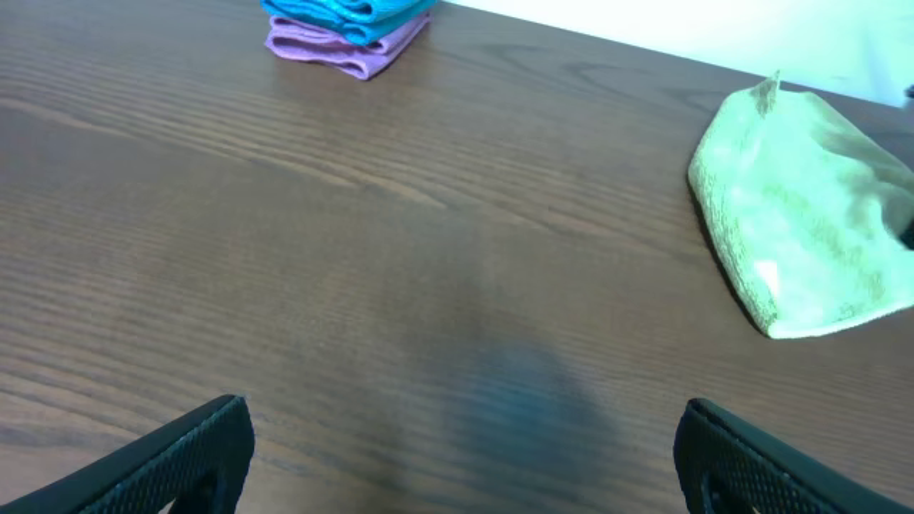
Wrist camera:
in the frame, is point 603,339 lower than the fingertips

No.

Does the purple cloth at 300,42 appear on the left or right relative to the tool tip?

Left, as far as I can tell.

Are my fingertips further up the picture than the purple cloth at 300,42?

No.

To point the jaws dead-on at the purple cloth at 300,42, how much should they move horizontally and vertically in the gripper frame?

Go 14.1 centimeters to the left and 6.4 centimeters up.

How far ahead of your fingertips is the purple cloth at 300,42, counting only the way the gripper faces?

It's 37.7 centimeters.

